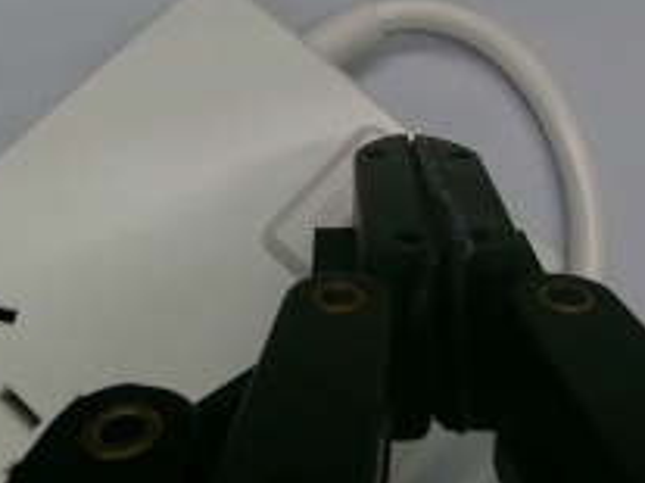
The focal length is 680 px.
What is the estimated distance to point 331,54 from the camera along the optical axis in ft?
0.461

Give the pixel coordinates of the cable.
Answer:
(553, 123)

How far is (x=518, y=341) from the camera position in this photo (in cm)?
7.4

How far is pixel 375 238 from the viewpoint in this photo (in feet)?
0.272

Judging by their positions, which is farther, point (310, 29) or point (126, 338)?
point (310, 29)

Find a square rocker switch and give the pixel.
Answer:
(316, 219)

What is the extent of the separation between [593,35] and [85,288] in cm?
12.1

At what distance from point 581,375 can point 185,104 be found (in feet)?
0.273

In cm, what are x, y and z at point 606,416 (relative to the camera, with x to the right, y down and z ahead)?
(2.5, 1.5, 5.8)

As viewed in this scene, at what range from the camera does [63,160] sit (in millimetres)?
117

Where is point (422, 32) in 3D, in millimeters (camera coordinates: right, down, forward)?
(23, -47, 149)

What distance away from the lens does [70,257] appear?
0.114 m

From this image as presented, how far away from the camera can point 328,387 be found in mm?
63

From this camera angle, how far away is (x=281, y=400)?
6.2cm

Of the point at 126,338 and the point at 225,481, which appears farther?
the point at 126,338

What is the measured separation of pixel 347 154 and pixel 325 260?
3.3cm

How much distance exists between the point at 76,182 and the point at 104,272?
0.017m

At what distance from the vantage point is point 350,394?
63 mm

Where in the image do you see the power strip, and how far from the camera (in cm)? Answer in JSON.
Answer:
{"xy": [79, 238], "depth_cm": 11.4}

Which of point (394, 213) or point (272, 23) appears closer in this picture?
point (394, 213)
